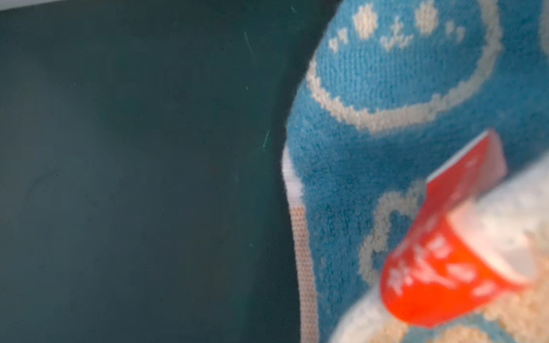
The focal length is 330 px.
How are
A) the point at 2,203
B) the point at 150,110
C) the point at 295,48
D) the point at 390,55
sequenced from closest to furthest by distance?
1. the point at 390,55
2. the point at 295,48
3. the point at 150,110
4. the point at 2,203

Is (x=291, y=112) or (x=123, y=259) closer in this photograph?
(x=291, y=112)

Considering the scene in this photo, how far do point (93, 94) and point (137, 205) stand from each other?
5.4 centimetres

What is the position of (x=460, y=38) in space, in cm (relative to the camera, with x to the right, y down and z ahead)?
(5.6, -3.7, 9.3)

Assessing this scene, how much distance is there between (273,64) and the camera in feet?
0.408

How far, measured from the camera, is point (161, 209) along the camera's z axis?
133mm

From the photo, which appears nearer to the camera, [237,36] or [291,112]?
[291,112]

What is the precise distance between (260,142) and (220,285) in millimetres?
49

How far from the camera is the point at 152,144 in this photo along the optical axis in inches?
5.50

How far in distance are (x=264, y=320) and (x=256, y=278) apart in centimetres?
1.3

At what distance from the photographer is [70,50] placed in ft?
0.543

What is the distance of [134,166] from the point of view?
141 mm

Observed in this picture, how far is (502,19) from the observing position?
0.090 meters

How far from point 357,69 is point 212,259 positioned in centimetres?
7.9

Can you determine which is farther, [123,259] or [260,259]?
[123,259]

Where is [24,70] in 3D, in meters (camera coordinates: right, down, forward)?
(-0.118, -0.045, 0.175)

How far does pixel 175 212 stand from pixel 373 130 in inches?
3.11

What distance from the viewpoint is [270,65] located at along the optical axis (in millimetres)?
125

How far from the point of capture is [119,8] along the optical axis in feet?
0.519

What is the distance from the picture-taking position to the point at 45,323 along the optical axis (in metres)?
0.145

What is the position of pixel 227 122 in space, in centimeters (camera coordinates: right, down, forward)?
(-1.7, -1.7, 12.8)

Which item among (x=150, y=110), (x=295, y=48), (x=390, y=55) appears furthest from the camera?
(x=150, y=110)

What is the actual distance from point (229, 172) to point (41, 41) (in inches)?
4.76
